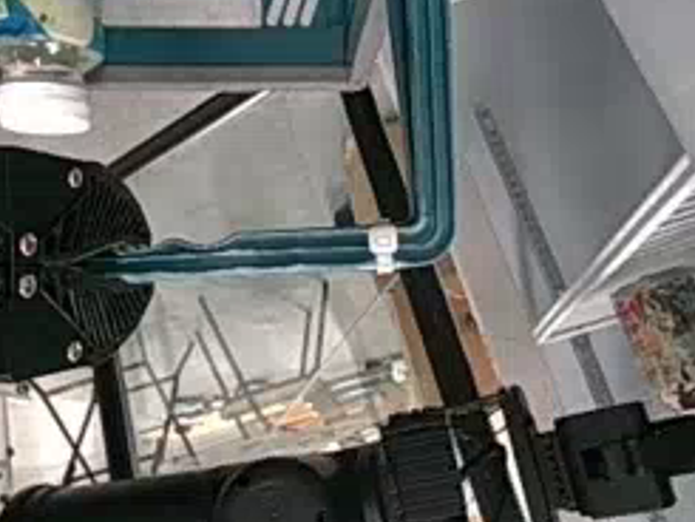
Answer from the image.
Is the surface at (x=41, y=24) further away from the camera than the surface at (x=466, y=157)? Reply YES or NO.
NO.
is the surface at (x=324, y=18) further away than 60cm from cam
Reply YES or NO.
NO.
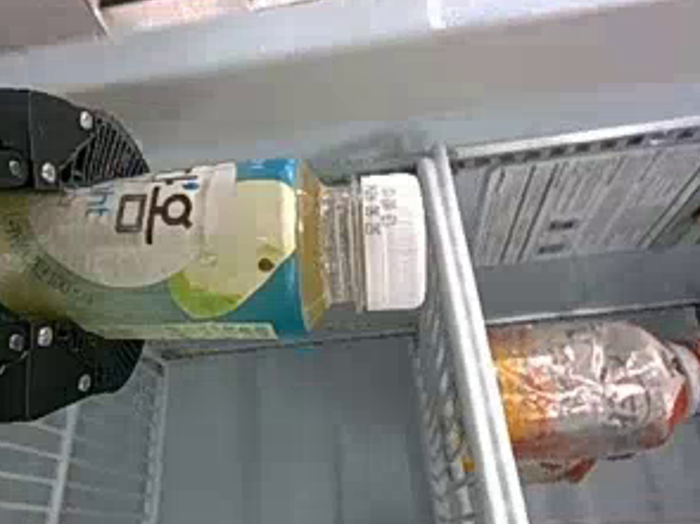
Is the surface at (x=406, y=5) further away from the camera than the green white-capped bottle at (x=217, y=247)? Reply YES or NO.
YES.
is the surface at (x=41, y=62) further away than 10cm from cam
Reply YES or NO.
YES.
